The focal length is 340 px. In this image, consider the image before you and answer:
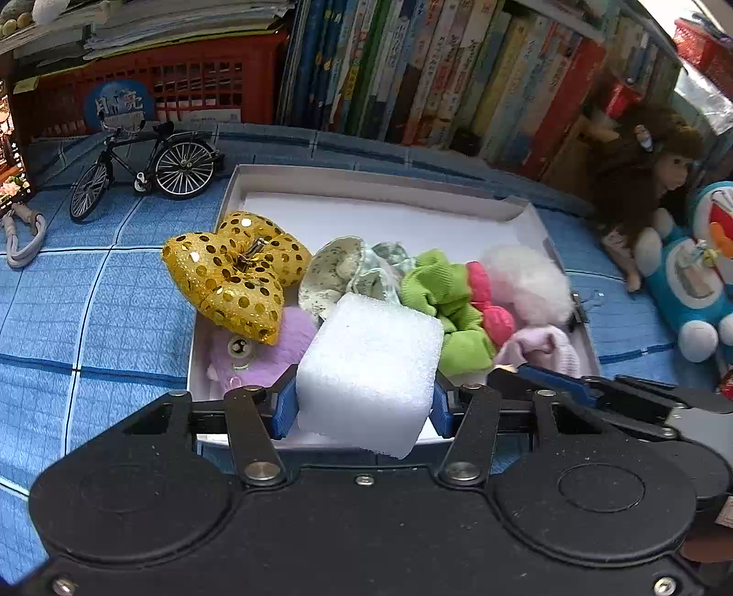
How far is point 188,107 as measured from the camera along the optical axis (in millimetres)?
292

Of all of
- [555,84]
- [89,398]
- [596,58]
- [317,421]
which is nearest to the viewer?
[317,421]

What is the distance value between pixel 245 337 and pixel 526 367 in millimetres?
169

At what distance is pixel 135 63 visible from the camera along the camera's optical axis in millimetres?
232

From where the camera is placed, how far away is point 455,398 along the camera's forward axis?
10.8 cm

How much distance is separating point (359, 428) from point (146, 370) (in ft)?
0.532

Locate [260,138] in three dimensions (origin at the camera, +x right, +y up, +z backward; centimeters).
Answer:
(-11.0, 16.0, -32.6)

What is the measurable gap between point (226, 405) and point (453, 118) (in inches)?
16.92

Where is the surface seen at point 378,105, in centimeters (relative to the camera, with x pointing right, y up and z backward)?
(1.6, 21.9, -36.7)

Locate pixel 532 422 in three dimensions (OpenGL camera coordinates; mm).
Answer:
(48, -38, -84)

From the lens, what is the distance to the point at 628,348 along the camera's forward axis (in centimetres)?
29.9

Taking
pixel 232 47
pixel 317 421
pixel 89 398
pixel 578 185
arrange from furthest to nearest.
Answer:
pixel 578 185 > pixel 232 47 > pixel 89 398 > pixel 317 421

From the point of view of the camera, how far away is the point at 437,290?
0.224 m

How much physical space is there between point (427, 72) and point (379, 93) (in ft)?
0.208

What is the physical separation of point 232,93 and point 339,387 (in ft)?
1.044

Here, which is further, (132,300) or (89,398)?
(132,300)

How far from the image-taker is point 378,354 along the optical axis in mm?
130

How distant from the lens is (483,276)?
9.59 inches

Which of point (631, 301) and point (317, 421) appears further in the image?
point (631, 301)

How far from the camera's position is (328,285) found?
23.0cm

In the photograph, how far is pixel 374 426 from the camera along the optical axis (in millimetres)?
120

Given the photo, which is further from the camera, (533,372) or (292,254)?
(292,254)

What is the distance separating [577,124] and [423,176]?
236 millimetres
